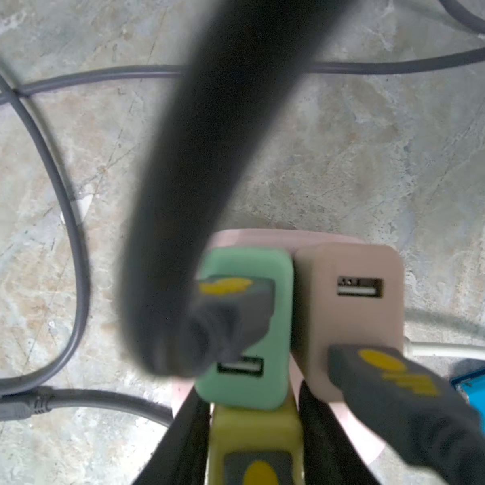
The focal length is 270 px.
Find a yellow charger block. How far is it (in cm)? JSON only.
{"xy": [255, 435], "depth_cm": 7.0}
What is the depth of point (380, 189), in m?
0.152
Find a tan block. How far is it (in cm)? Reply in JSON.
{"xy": [350, 320], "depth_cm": 7.4}
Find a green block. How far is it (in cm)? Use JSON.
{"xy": [247, 391], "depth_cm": 7.2}
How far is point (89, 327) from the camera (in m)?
0.150
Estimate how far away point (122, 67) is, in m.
0.154
